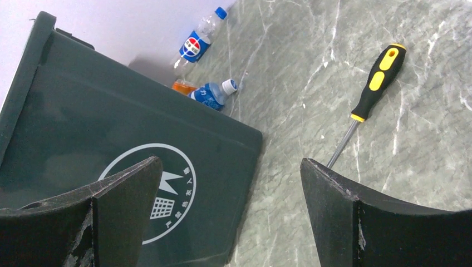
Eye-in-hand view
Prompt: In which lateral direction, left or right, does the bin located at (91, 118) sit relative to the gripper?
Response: left

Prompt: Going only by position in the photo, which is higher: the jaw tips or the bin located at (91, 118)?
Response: the bin located at (91, 118)

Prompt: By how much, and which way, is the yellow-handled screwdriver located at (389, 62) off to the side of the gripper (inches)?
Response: right: 7.3 in

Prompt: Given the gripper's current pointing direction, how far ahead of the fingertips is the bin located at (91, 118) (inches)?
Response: about 3.4 in

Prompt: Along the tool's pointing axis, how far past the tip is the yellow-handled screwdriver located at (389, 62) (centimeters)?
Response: about 17.2 cm

